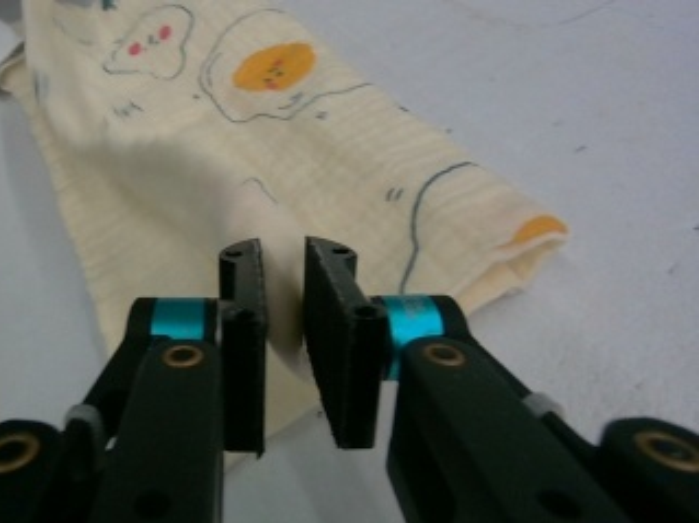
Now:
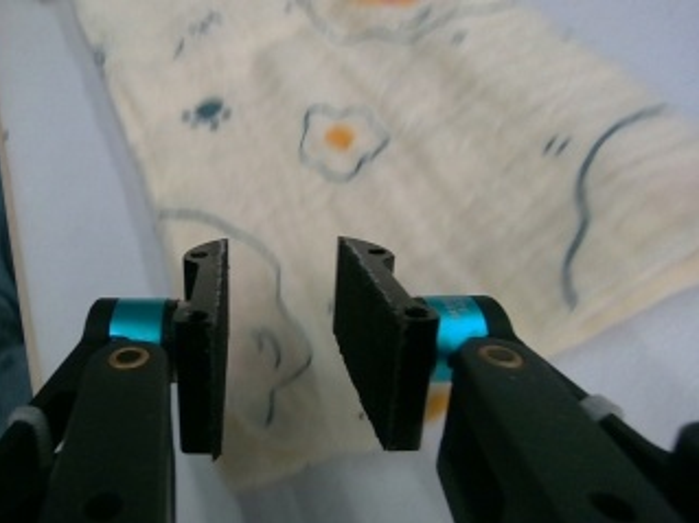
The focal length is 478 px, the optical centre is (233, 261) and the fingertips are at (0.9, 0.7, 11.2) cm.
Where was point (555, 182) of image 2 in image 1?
[395, 223]
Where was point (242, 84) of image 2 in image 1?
[160, 165]
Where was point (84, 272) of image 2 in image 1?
[29, 340]
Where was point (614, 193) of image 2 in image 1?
[433, 228]
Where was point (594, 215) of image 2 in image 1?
[421, 246]
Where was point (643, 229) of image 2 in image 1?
[451, 254]
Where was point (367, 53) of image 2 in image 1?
[256, 132]
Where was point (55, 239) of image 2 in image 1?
[5, 312]
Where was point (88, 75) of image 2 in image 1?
[33, 164]
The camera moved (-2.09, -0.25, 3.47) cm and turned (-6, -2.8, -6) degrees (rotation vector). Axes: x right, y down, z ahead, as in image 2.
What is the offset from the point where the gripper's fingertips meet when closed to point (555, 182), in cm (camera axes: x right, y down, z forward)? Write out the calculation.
Match in image 1: (395, 223)
Lens distortion: small
Without the rotation = (395, 223) rotated by (6, 2.8, 6) degrees = (430, 190)
Disparity in x = 430 - 555 = -125 px
Pixels from centre = 430 - 233 = 197 px
Depth = (focal length × move right - pixels from centre × move ahead) / disparity = (478 × (-2.09) - 197 × 3.47) / (-125) = (-999.02 - 683.59) / (-125) = -1682.61 / (-125) = 13.5 cm
Right of the camera = (x - centre x) × depth / focal length = (555 - 233) × 13.5 / 478 = 9.1 cm
Down from the camera = (y - centre y) × depth / focal length = (182 - 261) × 13.5 / 478 = -2.2 cm
From the fingertips = (right, down, depth) - fingertips = (9.1, -2.2, 13.5) - (0.9, 0.7, 11.2) = (8.2, -2.9, 2.3) cm
Would the fingertips close on that exact spot? no
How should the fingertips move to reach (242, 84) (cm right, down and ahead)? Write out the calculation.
Match in image 1: (160, 165)
Lens distortion: small
Without the rotation = (160, 165) rotated by (6, 2.8, 6) degrees = (195, 106)
Disparity in x = 195 - 242 = -47 px
Pixels from centre = 195 - 233 = -38 px
Depth = (focal length × move right - pixels from centre × move ahead) / disparity = (478 × (-2.09) - (-38) × 3.47) / (-47) = (-999.02 - (-131.86)) / (-47) = -867.16 / (-47) = 18.5 cm
Right of the camera = (x - centre x) × depth / focal length = (242 - 233) × 18.5 / 478 = 0.3 cm
Down from the camera = (y - centre y) × depth / focal length = (84 - 261) × 18.5 / 478 = -6.9 cm
From the fingertips = (right, down, depth) - fingertips = (0.3, -6.9, 18.5) - (0.9, 0.7, 11.2) = (-0.6, -7.6, 7.3) cm
Would the fingertips close on that exact spot? no
